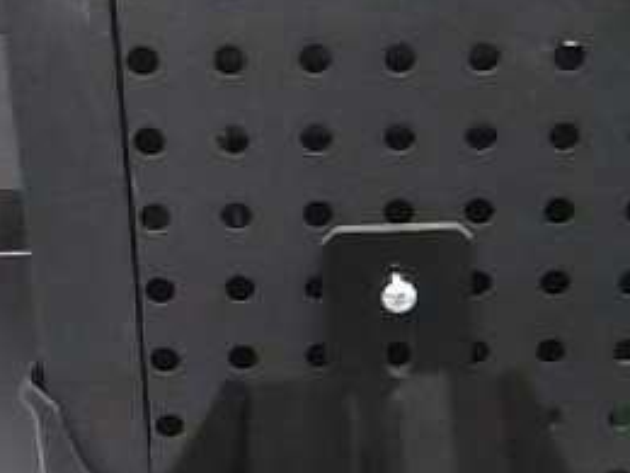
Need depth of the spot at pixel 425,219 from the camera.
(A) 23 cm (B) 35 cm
(A) 23 cm
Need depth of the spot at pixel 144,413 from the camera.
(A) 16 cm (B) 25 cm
(B) 25 cm
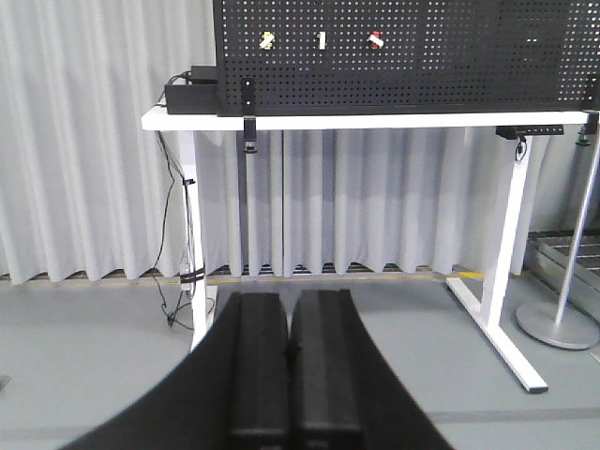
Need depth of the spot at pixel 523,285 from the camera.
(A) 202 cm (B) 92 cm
(A) 202 cm
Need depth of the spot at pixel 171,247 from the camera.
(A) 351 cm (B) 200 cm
(B) 200 cm
